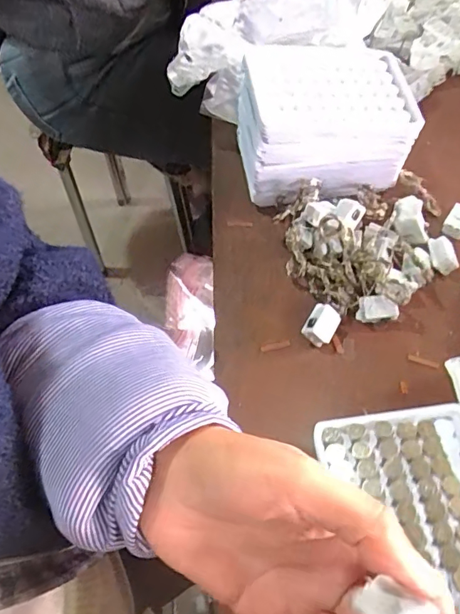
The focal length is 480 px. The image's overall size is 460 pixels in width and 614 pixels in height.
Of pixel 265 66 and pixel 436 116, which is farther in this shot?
pixel 436 116

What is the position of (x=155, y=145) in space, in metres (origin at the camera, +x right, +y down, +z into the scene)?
(-0.134, -0.285, 0.884)

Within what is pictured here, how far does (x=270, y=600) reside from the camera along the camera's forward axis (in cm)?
21.3

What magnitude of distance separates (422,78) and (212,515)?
0.517 meters

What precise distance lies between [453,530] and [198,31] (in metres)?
0.446

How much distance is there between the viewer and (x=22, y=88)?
84.8 centimetres

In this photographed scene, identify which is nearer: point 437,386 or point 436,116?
point 437,386

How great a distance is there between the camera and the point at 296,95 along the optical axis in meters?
0.394

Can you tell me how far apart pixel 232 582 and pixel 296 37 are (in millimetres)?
444

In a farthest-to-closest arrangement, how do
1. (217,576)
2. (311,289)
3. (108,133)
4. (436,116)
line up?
1. (108,133)
2. (436,116)
3. (311,289)
4. (217,576)

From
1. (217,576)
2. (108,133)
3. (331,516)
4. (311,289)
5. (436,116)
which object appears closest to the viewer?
(331,516)

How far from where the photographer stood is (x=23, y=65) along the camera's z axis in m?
0.825

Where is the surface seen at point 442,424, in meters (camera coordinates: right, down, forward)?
(0.134, 0.074, 0.291)

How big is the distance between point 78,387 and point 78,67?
73.1 cm

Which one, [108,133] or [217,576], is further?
[108,133]

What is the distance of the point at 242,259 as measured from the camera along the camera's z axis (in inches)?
15.88

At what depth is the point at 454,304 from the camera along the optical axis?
374mm

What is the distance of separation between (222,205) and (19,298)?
0.667 feet

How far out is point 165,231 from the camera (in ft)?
5.011

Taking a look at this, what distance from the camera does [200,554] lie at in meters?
0.208

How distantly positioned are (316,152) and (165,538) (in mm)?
312

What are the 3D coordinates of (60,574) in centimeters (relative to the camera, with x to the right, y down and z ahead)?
(-10.0, 15.9, 27.0)

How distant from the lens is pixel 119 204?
1.603 meters
